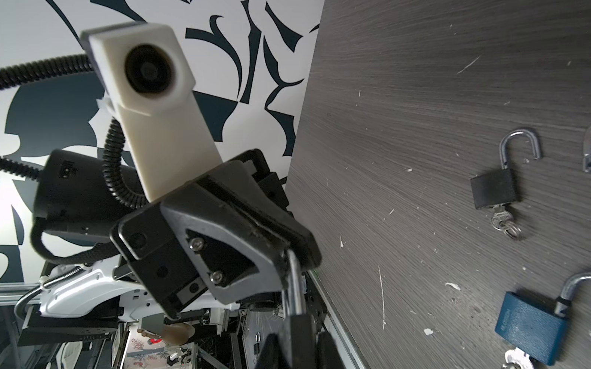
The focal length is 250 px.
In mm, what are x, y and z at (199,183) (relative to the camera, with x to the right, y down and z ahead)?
(-52, 0, 138)

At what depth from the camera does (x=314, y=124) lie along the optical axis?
59.0 cm

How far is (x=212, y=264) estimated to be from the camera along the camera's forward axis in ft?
0.435

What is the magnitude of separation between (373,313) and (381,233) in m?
0.108

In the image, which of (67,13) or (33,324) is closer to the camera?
(33,324)

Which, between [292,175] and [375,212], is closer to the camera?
[375,212]

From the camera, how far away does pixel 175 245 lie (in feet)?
0.455

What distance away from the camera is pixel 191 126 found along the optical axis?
14.7 cm

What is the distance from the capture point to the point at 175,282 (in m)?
0.143

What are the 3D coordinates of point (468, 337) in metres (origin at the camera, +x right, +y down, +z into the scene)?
(0.167, 0.138, 0.230)

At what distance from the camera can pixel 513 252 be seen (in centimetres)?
20.7

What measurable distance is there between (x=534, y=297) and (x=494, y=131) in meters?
0.137

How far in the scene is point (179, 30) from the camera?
59.0 centimetres

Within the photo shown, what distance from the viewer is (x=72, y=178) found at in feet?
0.571

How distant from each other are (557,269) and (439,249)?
9.6 centimetres

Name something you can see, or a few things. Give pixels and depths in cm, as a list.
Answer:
- held padlock (300, 338): 7.2 cm
- held shackle (295, 281): 8.6 cm

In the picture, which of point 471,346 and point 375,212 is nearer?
point 471,346

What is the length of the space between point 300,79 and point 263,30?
0.471 ft
